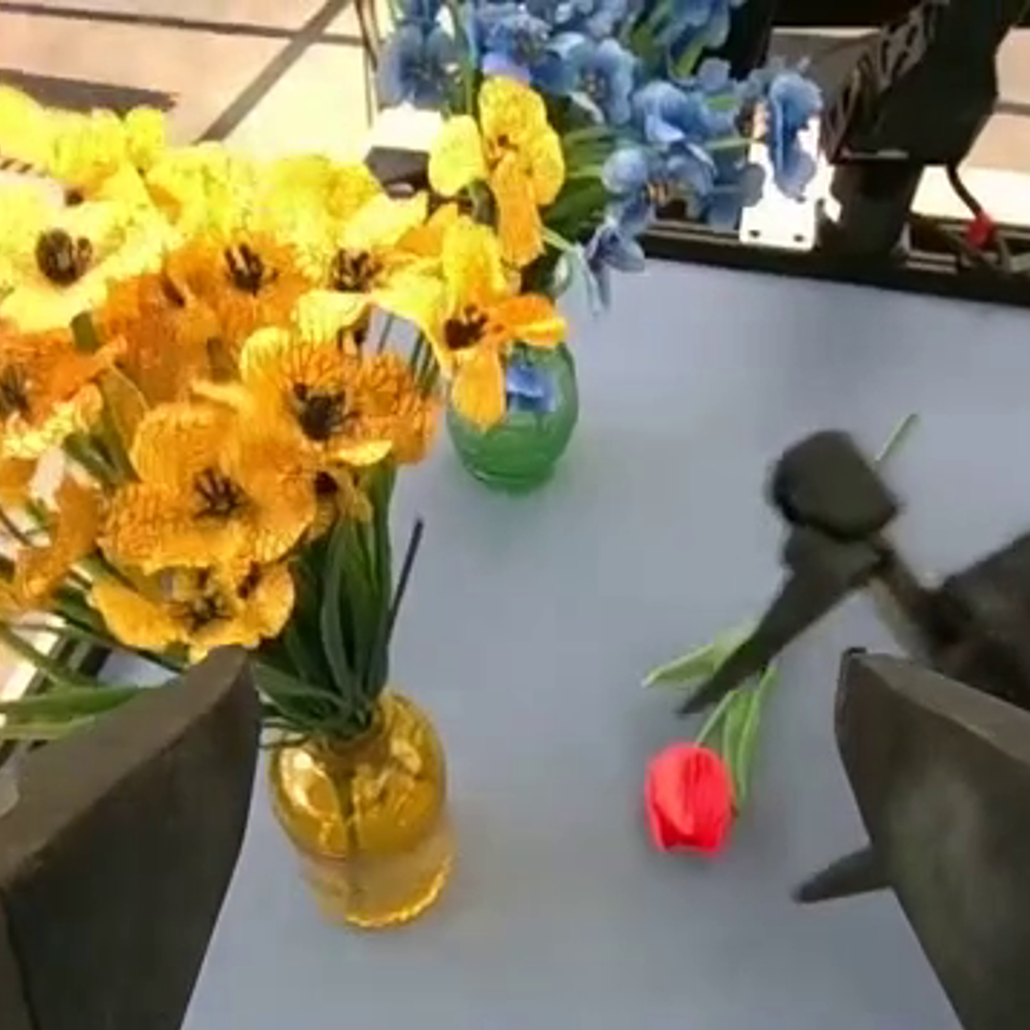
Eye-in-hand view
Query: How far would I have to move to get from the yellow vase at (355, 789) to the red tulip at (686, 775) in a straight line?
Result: 14.9 cm.
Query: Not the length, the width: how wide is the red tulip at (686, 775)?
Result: 3.5 cm.
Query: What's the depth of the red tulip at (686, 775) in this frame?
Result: 38.6 cm.
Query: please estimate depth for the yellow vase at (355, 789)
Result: 31.2 cm.
